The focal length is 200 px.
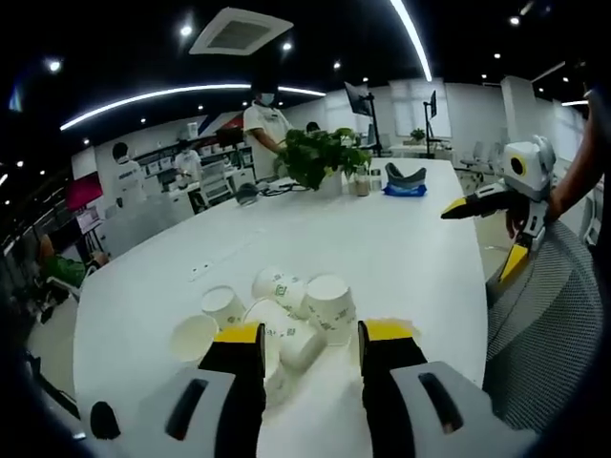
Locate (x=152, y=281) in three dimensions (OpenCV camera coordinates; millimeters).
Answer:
(-459, 152, 439)

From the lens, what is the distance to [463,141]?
368.7 cm

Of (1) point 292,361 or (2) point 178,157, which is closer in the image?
(1) point 292,361

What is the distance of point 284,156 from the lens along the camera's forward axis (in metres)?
0.774

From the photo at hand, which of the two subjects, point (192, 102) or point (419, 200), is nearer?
point (419, 200)

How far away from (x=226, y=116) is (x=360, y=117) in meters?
3.951

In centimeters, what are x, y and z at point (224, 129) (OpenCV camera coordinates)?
(-170.6, -197.7, 341.9)

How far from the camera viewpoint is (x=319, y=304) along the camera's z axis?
218 millimetres

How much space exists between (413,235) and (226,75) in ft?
14.791

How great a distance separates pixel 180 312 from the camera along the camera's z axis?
12.68 inches

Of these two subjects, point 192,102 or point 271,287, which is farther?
point 192,102

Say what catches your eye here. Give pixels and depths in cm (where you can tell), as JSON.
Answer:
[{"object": "white table", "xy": [410, 248], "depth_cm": 41.3}, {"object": "potted plant", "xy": [320, 157], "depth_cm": 72.6}, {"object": "fallen cup", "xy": [291, 342], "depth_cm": 19.9}, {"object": "grey mesh chair", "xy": [544, 324]}]

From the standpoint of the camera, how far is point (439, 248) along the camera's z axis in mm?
387

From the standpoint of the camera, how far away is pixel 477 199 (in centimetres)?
22.3

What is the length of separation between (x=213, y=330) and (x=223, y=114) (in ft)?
21.430

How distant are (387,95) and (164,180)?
6.161 metres

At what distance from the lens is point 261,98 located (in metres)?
1.355

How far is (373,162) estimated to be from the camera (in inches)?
61.96
